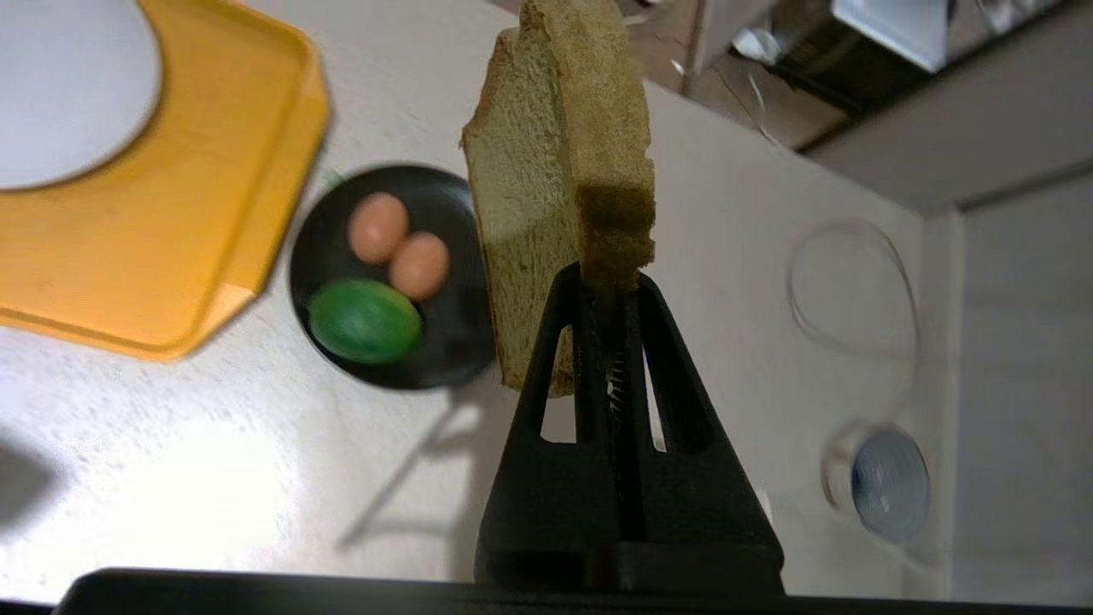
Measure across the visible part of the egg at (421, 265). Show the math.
Actual size ~ 4.3 cm
Opposite edges: (397, 250), (444, 281)
Apparent size = sqrt((444 - 397)**2 + (281 - 250)**2) = 56 px
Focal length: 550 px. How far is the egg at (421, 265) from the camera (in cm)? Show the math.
Distance = focal length * actual size / apparent size = 550 * 4.3 / 56 = 42.2 cm
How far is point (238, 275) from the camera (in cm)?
41.1
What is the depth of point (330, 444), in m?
0.43
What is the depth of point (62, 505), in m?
0.38
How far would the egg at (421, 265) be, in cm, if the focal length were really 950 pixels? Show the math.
Distance = focal length * actual size / apparent size = 950 * 4.3 / 56 = 72.9 cm
